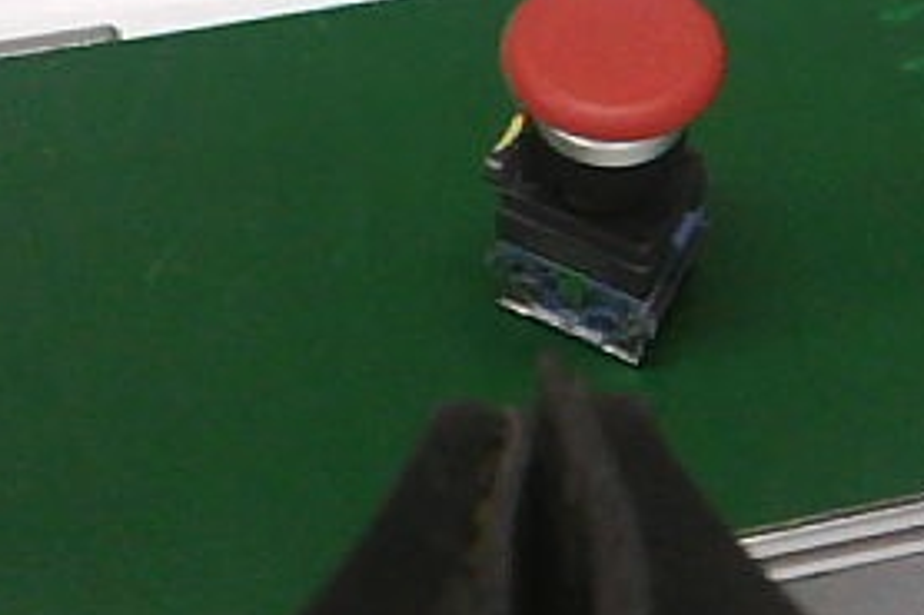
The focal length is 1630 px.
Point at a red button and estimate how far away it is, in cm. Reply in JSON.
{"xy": [613, 54], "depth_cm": 27.9}
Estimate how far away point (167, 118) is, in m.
0.36
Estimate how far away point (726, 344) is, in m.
0.33
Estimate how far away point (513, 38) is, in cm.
28.4
